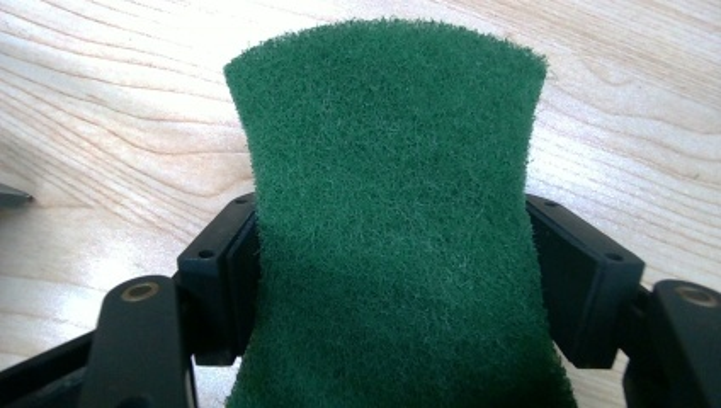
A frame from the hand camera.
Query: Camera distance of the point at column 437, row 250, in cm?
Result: Approximately 6.9 cm.
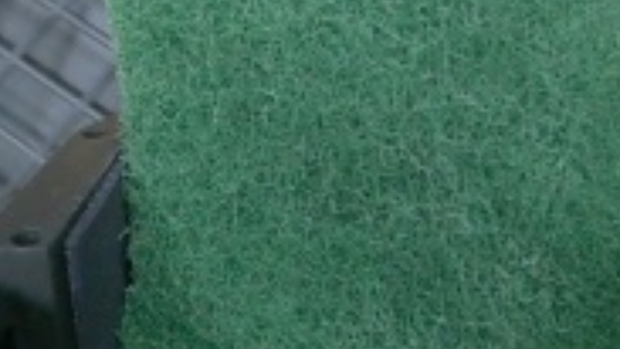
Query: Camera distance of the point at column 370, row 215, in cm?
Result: Approximately 6.9 cm.
